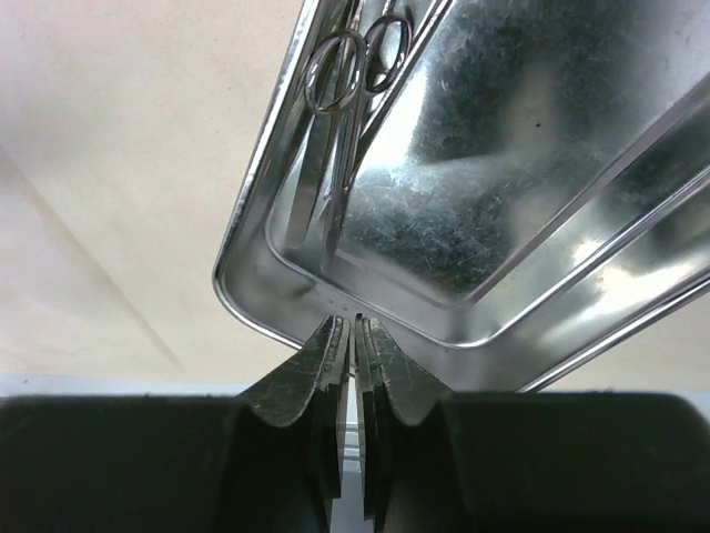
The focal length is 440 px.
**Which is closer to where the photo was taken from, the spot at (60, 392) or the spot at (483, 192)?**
The spot at (483, 192)

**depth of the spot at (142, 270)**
11.3 in

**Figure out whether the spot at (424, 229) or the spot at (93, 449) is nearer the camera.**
The spot at (93, 449)

